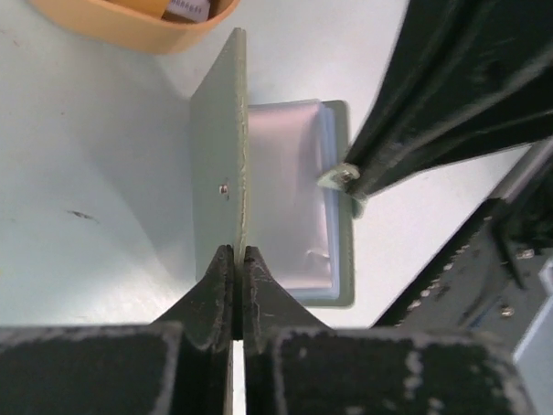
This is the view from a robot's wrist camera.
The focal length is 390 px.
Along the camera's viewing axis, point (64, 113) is 6.9 inches out.
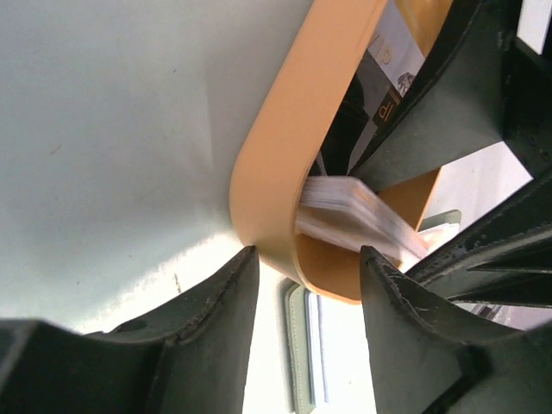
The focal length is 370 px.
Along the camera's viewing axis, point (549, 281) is 5.0 inches out.
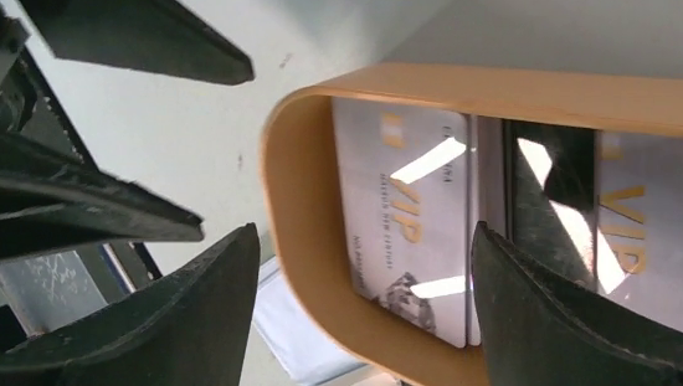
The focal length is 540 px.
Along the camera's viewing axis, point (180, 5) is 7.2 inches out.
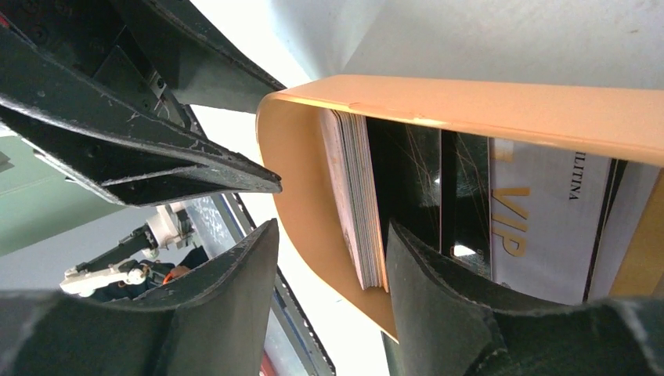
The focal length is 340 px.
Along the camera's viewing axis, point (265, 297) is 4.8 inches out.
